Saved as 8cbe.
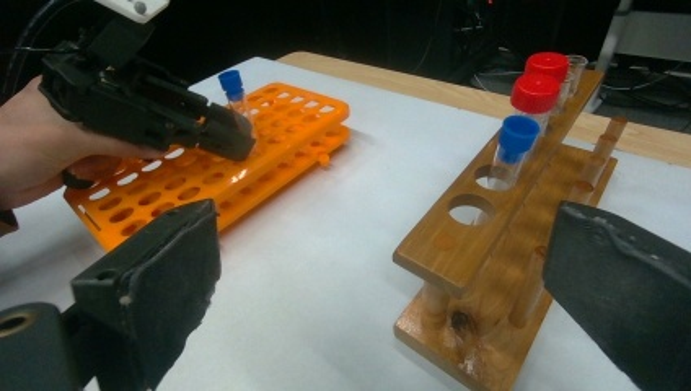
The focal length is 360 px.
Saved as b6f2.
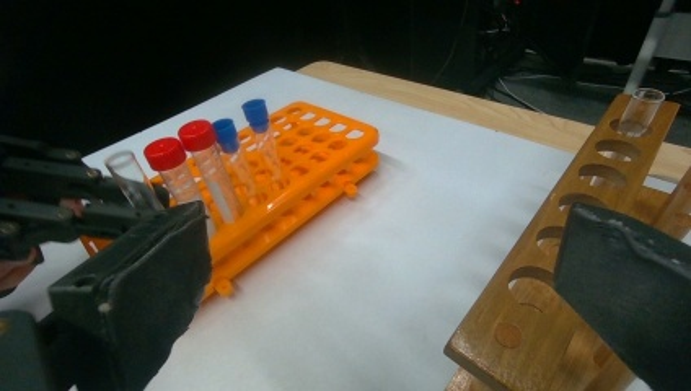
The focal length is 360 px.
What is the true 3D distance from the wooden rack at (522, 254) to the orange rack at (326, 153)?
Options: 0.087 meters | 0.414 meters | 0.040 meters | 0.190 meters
0.190 meters

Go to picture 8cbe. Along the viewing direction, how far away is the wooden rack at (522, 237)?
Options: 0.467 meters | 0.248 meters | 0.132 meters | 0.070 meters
0.248 meters

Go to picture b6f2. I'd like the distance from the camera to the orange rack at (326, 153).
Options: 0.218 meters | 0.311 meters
0.311 meters

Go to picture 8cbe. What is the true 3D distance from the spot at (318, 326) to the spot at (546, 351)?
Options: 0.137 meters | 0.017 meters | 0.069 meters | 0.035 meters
0.137 meters

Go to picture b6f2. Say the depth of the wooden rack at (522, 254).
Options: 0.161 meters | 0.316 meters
0.161 meters

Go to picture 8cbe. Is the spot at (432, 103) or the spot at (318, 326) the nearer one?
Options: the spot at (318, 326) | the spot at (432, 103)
the spot at (318, 326)

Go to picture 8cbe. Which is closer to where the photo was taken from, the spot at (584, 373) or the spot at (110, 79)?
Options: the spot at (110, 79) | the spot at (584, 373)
the spot at (584, 373)

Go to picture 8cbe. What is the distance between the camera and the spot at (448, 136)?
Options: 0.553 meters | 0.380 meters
0.380 meters

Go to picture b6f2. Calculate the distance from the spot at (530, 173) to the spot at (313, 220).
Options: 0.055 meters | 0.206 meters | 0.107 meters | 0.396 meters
0.206 meters

